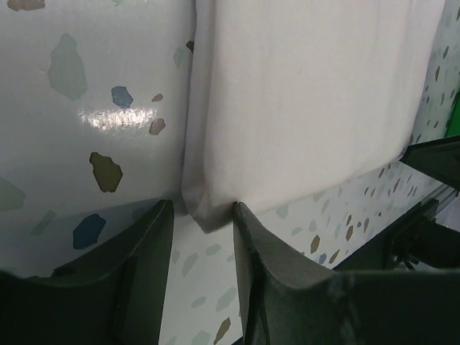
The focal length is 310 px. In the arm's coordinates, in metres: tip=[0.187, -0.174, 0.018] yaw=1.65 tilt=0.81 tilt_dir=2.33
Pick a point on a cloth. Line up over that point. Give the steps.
Cloth: at (313, 47)
Spot straight below the gripper: (201, 206)
Error right in the picture: about 0.073 m
Error up in the picture: about 0.069 m
Picture right, in the arm's axes = (cos(yaw), sin(yaw)) = (cos(1.65), sin(1.65)) = (-0.079, 0.997)
Picture up, in the arm's axes = (-sin(yaw), cos(yaw)) = (-0.997, -0.079)
Move = error right * picture right + error up * picture up = 0.073 * (-0.079, 0.997) + 0.069 * (-0.997, -0.079) = (-0.075, 0.067) m
Goal = tip + move = (0.187, -0.174) + (-0.075, 0.067) = (0.112, -0.107) m
Length of the move = sqrt((-0.075)^2 + 0.067^2) = 0.101 m
Already lined up (within 0.02 m)? 0.101 >= 0.02, so no
